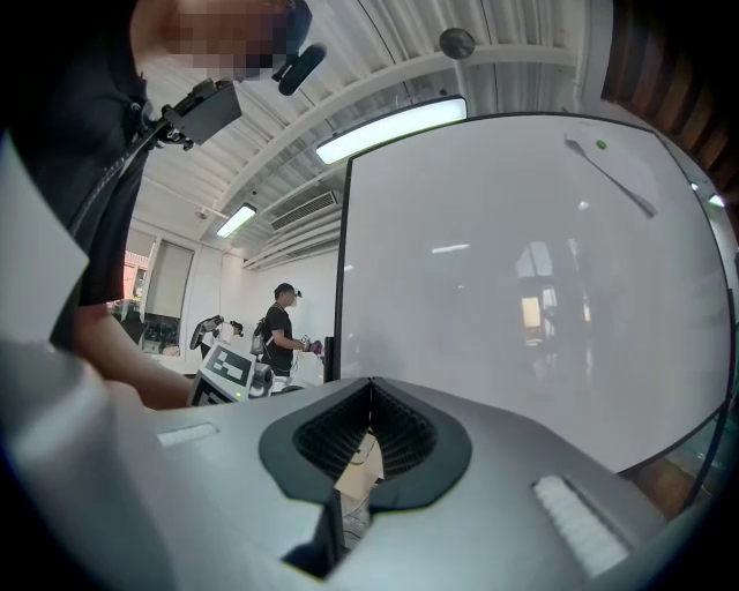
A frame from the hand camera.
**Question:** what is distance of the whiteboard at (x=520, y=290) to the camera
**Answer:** 24.1 cm

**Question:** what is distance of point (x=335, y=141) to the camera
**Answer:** 105.4 cm

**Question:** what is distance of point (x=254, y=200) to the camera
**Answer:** 199.3 cm

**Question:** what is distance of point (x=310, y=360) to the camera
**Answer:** 226.5 cm

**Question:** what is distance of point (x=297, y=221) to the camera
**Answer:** 216.0 cm

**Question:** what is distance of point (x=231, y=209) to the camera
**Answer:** 207.7 cm

